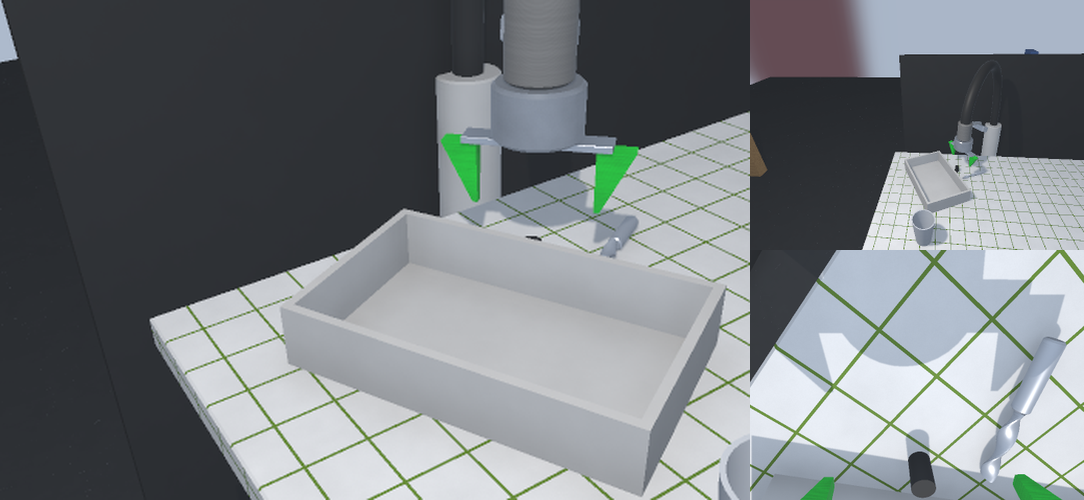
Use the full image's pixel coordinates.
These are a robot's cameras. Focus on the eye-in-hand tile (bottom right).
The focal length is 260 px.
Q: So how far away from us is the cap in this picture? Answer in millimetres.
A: 173 mm
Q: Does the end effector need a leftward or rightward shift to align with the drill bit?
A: right
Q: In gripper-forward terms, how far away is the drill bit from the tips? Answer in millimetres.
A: 34 mm
